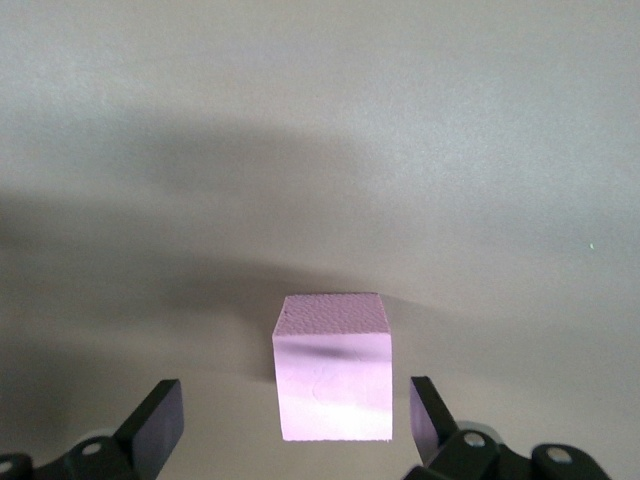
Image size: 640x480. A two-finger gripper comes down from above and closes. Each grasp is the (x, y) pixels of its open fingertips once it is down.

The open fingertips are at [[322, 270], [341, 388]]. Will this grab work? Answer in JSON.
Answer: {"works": false, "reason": "finger_hits_object"}

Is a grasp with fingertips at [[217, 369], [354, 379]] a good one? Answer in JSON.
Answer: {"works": false, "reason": "finger_hits_object"}

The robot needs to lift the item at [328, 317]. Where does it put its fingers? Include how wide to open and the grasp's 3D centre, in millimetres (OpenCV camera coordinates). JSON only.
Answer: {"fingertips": [[266, 360], [403, 357]], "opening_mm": 80, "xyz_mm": [7, 69, 227]}

